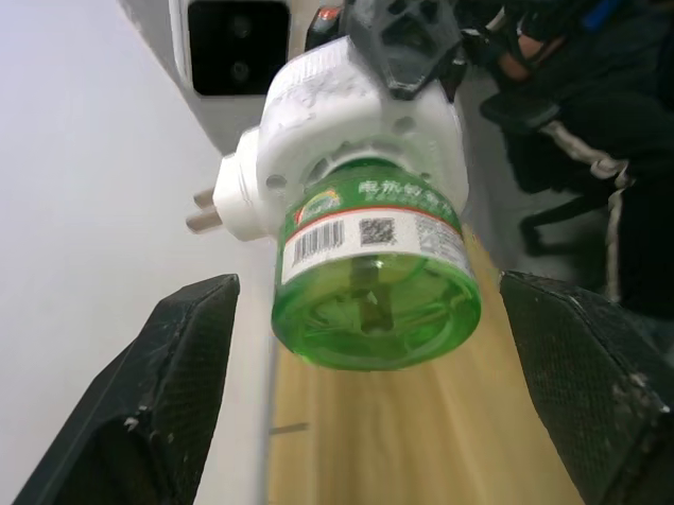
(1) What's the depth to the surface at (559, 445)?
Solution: approx. 7.8cm
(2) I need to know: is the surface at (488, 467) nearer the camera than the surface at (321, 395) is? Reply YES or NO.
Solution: YES
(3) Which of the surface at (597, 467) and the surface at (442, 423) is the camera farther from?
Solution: the surface at (442, 423)
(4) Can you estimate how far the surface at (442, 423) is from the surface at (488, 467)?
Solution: approx. 5.4cm
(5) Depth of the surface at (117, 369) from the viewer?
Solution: approx. 6.2cm
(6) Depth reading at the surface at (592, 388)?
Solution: approx. 6.7cm
